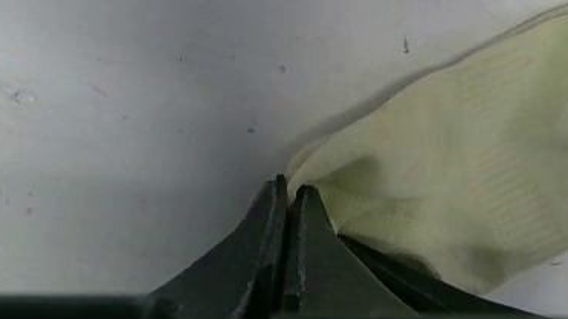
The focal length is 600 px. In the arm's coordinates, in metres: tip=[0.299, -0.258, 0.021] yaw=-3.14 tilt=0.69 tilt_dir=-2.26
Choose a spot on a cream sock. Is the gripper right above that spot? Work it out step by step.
Cream sock: at (529, 145)
Where the gripper would land: (277, 179)
Error right in the image ≈ 0.082 m
Error up in the image ≈ -0.002 m
Image right, in the arm's axes = (cos(yaw), sin(yaw)) = (cos(-3.14), sin(-3.14)) = (-1.000, -0.002)
Image up, in the arm's axes = (-sin(yaw), cos(yaw)) = (0.002, -1.000)
Move = error right × image right + error up × image up = 0.082 × (-1.000, -0.002) + (-0.002) × (0.002, -1.000) = (-0.082, 0.002) m
Goal = tip + move = (0.299, -0.258) + (-0.082, 0.002) = (0.217, -0.256) m
Length of the move = √((-0.082)² + 0.002²) = 0.082 m
Lined up (within 0.02 m)? 0.082 ≥ 0.02, so no
